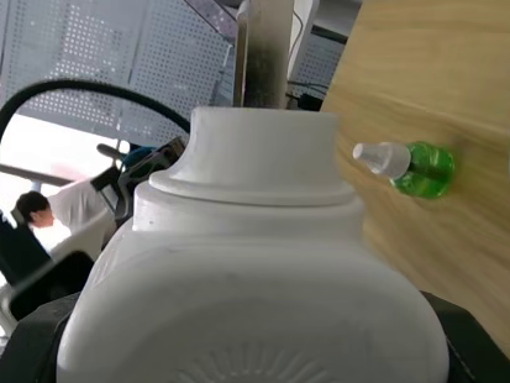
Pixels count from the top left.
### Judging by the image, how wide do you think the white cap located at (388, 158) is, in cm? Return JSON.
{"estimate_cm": 2.7}

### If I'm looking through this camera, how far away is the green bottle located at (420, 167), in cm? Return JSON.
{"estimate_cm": 39.1}

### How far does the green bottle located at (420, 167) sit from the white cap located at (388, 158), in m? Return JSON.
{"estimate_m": 0.028}

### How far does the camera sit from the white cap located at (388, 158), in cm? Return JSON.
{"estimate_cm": 39.0}

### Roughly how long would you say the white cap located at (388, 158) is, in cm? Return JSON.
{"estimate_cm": 4.4}

